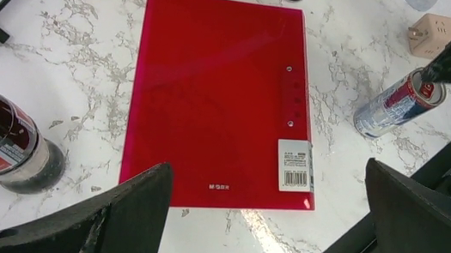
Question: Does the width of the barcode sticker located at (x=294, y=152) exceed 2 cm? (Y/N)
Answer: Y.

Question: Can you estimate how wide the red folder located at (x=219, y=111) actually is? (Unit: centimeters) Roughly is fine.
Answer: 24 cm.

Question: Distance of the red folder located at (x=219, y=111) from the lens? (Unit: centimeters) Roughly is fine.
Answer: 45 cm.

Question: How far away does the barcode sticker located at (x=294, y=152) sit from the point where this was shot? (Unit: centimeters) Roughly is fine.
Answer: 46 cm.

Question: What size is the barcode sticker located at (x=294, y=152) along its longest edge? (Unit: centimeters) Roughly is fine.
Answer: 7 cm.

